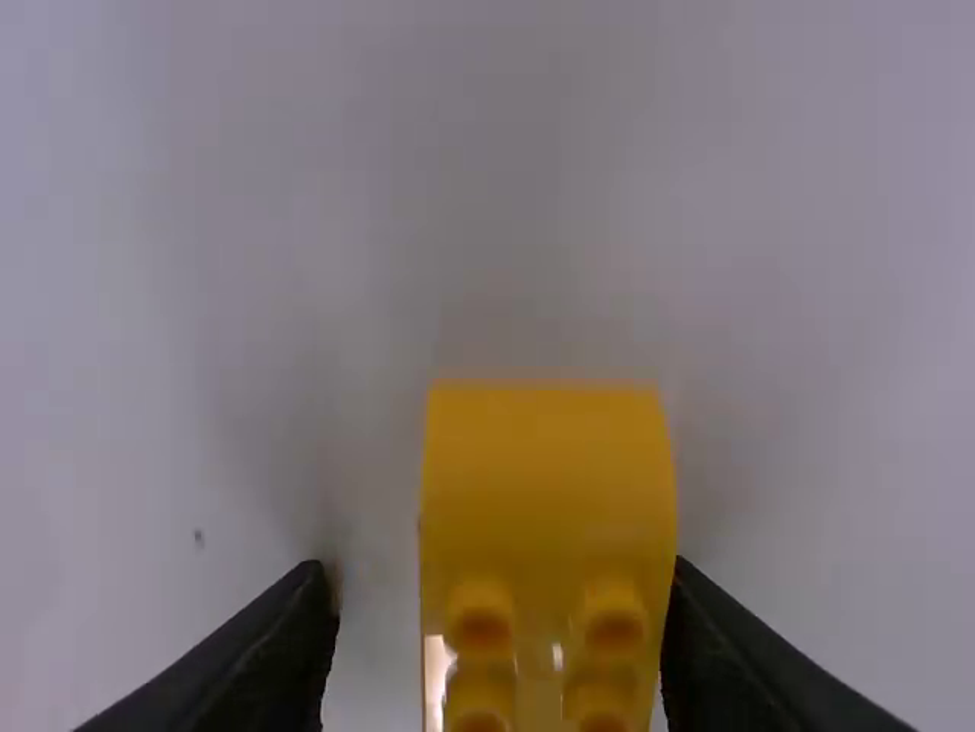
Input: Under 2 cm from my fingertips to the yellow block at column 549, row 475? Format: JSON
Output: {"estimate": false}
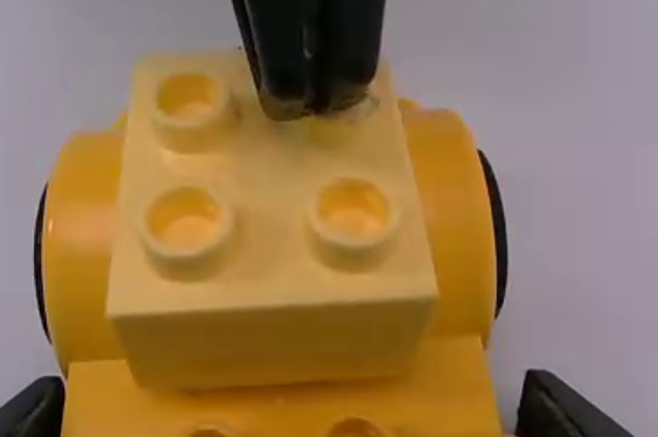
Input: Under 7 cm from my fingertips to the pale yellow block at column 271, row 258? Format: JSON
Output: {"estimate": true}
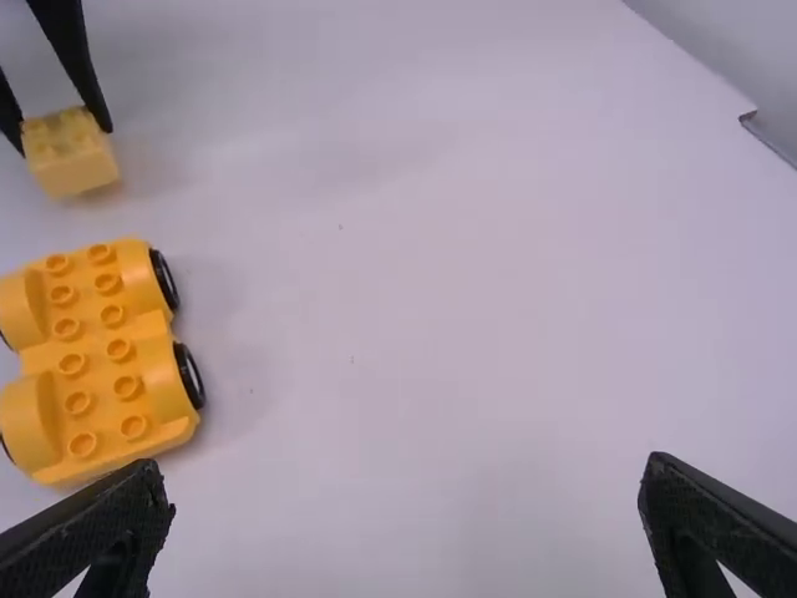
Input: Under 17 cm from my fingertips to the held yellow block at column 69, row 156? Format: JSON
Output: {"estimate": false}
